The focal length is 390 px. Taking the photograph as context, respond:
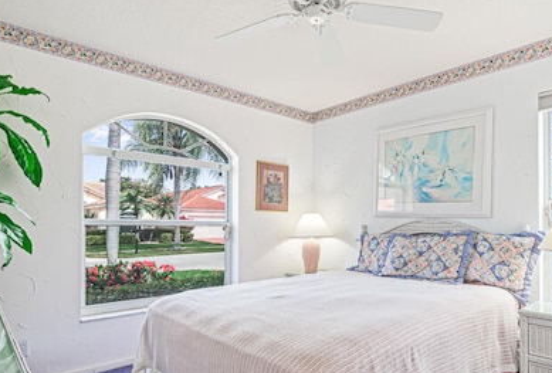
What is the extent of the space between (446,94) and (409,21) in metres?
1.64

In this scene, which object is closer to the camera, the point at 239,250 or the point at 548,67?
the point at 548,67

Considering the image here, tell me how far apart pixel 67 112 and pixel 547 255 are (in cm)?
374

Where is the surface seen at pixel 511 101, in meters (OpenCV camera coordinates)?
(1.85, -0.65, 2.98)

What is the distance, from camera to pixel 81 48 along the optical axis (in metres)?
3.12

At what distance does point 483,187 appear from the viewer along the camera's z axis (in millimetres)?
3066

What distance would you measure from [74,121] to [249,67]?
1435 mm

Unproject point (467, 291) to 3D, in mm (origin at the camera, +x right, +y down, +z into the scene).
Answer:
(1226, 674, 2331)

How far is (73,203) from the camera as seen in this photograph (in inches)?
119

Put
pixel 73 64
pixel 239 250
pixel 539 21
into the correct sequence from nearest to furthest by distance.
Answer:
1. pixel 539 21
2. pixel 73 64
3. pixel 239 250

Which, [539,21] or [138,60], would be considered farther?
[138,60]

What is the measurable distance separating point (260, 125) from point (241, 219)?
40.4 inches

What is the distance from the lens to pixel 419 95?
3.63 metres

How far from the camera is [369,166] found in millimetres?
3987

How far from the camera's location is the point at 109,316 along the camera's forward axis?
308 centimetres

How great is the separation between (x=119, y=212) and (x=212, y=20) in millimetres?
1742

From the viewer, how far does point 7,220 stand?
2178 mm

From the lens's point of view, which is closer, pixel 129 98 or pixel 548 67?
pixel 548 67

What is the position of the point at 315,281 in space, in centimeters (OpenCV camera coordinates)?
(31, 72, 283)

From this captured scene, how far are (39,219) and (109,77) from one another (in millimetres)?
1228

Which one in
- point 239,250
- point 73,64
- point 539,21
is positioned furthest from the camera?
point 239,250

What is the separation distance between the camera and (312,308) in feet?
6.38

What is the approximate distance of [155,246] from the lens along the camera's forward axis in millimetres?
3533
